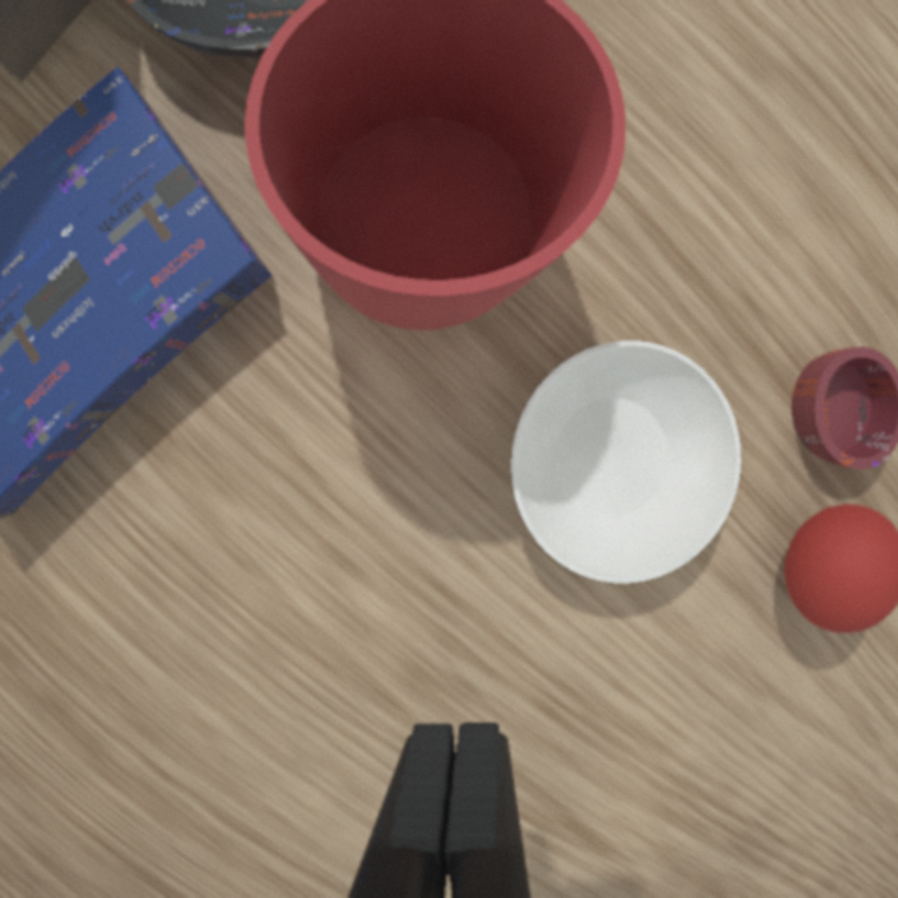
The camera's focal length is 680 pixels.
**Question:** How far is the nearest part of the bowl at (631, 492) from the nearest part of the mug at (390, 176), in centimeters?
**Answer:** 3.0

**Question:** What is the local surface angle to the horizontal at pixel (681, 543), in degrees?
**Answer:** 58

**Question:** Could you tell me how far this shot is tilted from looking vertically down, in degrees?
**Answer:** 6

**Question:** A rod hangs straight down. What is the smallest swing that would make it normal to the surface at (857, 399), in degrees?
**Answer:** 0

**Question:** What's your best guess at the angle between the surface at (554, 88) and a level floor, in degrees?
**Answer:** 89

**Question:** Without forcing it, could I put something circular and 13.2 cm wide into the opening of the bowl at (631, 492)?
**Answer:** Nope

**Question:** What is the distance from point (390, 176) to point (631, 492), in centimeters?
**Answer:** 16.0

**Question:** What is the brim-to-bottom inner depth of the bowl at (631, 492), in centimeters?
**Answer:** 2.4

